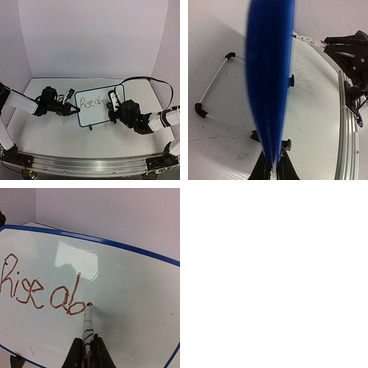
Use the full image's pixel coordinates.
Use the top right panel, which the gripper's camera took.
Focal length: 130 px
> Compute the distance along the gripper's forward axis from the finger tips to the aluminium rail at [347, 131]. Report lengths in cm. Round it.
20
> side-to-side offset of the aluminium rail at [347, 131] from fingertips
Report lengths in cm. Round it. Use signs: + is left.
-24
